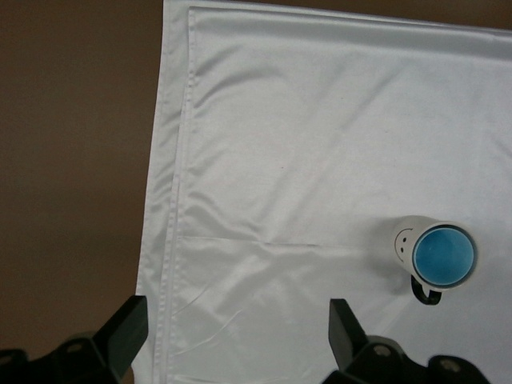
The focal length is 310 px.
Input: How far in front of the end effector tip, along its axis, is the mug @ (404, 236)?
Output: ~27.6cm
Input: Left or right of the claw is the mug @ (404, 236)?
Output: right
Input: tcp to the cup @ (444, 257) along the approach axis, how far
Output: ~24.3cm
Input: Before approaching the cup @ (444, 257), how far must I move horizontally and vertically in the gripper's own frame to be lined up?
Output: right 25.7cm, then down 4.1cm
